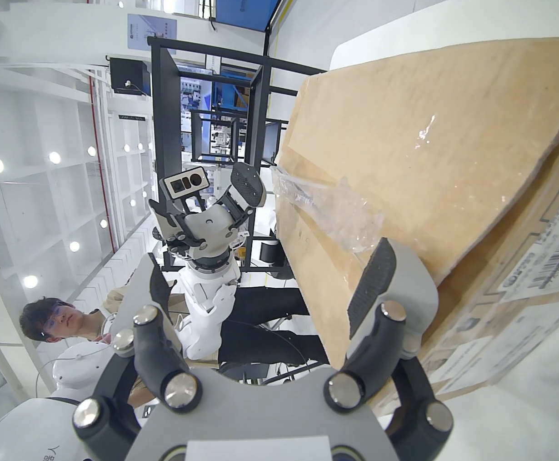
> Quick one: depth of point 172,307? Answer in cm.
Approx. 96 centimeters
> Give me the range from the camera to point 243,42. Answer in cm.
Approx. 290 centimeters
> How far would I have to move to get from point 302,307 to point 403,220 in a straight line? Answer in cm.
Approx. 107 centimeters
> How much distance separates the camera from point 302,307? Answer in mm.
Approx. 1105 millimeters
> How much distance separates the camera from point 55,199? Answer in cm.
Approx. 369 centimeters
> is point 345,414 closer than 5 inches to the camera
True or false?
True
